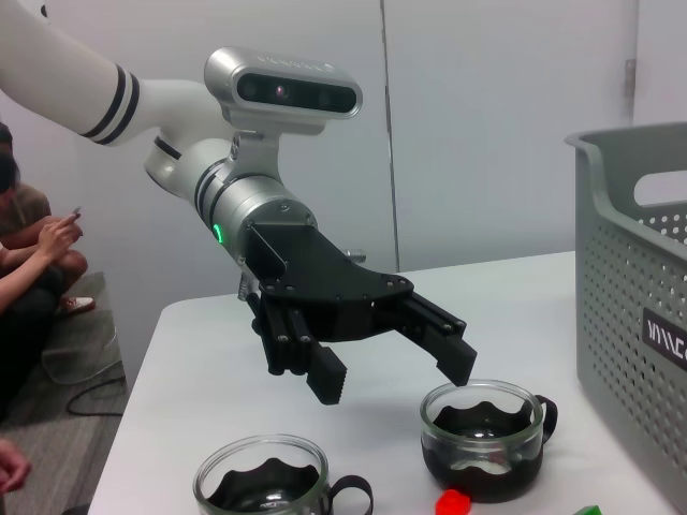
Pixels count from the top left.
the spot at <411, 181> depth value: 847 mm
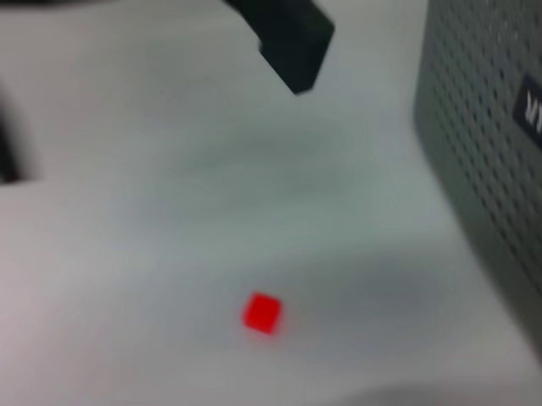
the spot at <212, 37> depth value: 458 mm
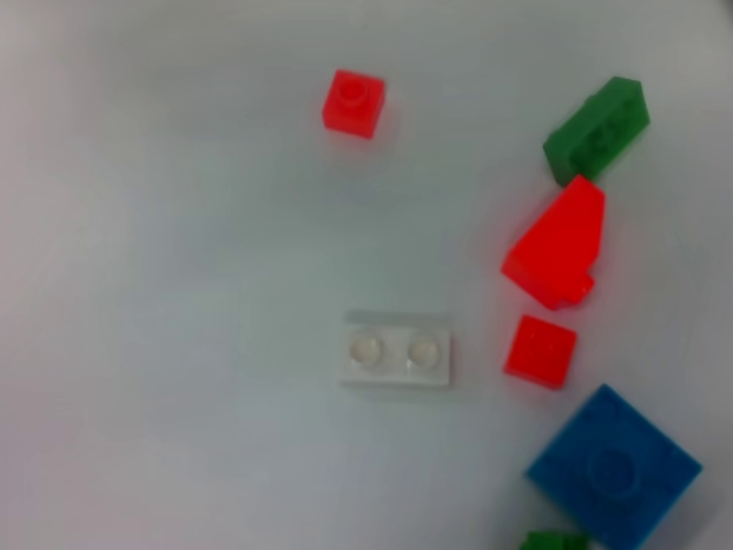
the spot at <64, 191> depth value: 222 mm
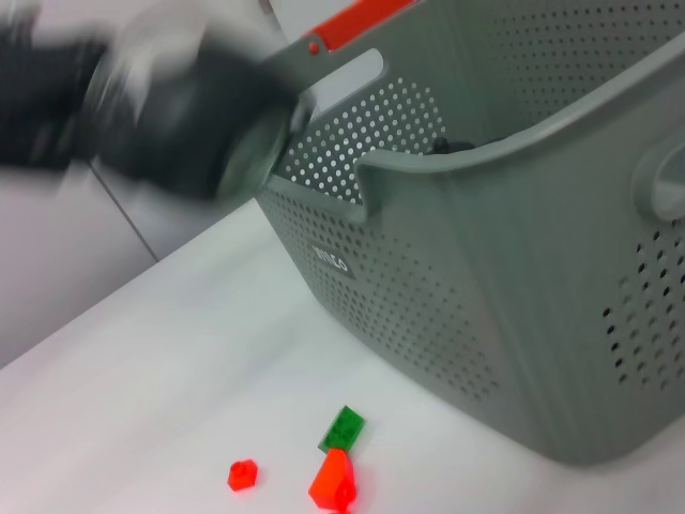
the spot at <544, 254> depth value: 249 mm
